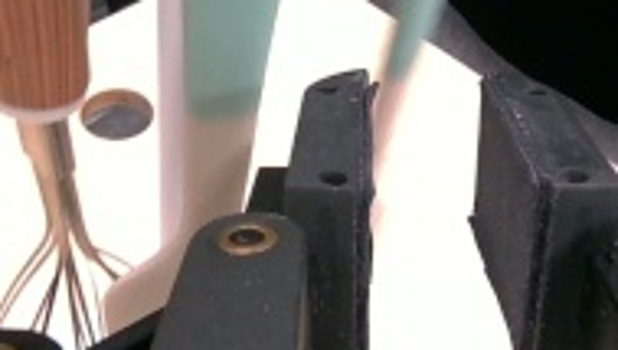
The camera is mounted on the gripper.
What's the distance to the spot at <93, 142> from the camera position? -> Its depth is about 0.496 metres.
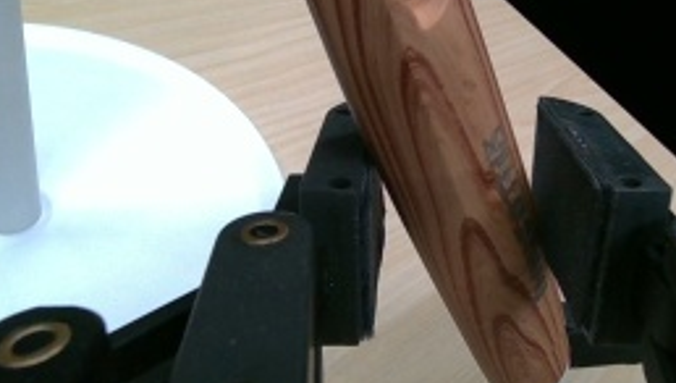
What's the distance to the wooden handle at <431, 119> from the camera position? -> Its depth is about 0.084 metres.
